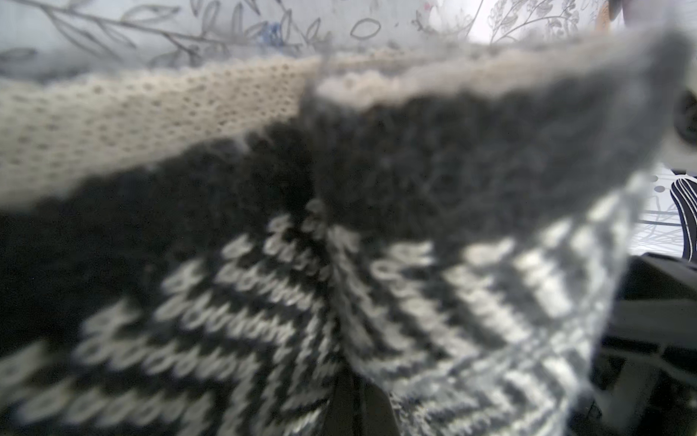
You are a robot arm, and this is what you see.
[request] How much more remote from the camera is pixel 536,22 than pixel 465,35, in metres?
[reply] 0.024 m
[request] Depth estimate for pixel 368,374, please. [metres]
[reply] 0.067 m
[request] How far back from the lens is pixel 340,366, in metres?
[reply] 0.078 m
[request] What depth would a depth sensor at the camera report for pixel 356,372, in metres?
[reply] 0.072 m
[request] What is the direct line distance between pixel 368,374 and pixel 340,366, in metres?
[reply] 0.014 m
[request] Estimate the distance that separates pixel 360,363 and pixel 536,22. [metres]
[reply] 0.173 m
